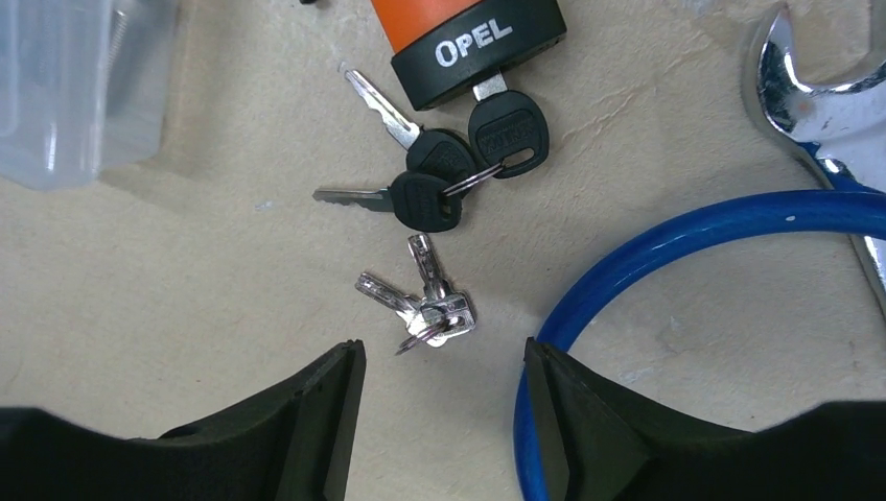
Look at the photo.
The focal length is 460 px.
**Question:** In a NumPy image array indexed as img[row, col] with row 0 at the top, is the row index of the orange padlock at (460,26) larger than that of the wrench at (825,104)?
**Answer:** no

**Question:** Sweeping your eyes across this photo in one direction, from which side, left or right, should you start so that the wrench at (825,104) is seen before the orange padlock at (460,26)?
**Answer:** right

**Question:** If a bug swapped left and right in a detector, which object would it wrongly call the left one, the orange padlock at (460,26) or the wrench at (825,104)?
**Answer:** the wrench

**Question:** Picture a shutter sliding down over the image from the top. Which gets covered first: the orange padlock at (460,26) or the wrench at (825,104)?
**Answer:** the orange padlock

